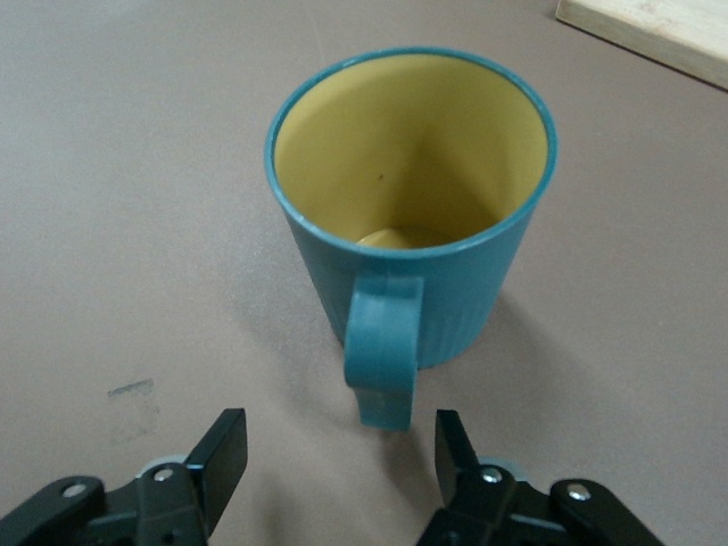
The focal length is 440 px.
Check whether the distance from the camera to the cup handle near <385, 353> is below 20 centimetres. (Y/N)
Y.
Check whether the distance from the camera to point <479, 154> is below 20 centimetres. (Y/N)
Y.
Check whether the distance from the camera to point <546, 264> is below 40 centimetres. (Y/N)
Y.
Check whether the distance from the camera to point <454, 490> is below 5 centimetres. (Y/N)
N.
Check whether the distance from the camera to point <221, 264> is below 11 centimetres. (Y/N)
N.
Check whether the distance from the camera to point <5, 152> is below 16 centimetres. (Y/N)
N.
